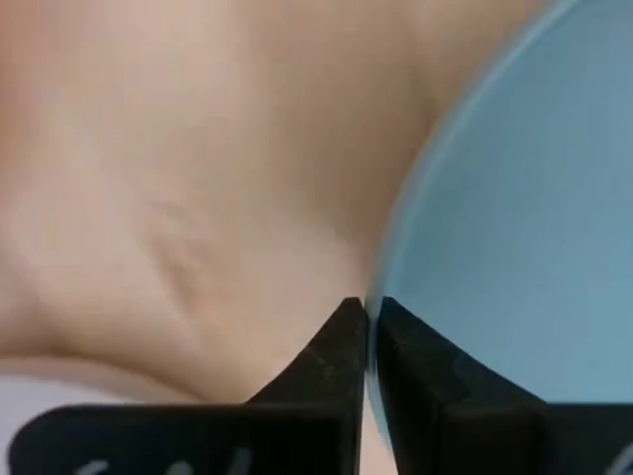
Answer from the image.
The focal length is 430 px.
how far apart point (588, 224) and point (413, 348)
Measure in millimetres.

87mm

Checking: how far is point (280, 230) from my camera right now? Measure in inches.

6in

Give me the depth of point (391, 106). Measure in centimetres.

13cm

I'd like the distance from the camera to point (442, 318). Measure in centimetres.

13cm

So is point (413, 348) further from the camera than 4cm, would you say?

yes

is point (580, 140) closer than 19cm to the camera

yes

